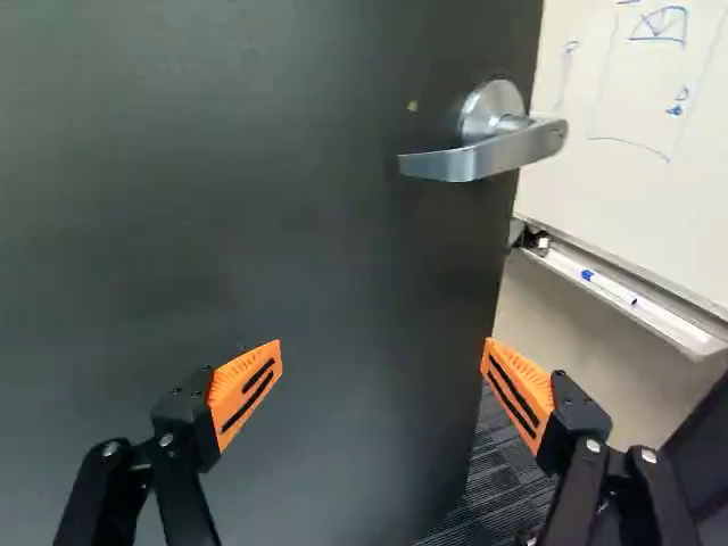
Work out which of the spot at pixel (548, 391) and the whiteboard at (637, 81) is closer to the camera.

The spot at pixel (548, 391)

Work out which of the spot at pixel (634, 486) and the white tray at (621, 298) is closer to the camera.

The spot at pixel (634, 486)

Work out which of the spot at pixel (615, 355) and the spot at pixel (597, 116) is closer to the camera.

The spot at pixel (597, 116)

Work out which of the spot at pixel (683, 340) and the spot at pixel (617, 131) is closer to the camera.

The spot at pixel (683, 340)

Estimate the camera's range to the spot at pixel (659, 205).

47.6 cm

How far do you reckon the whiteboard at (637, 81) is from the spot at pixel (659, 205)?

22.2 cm

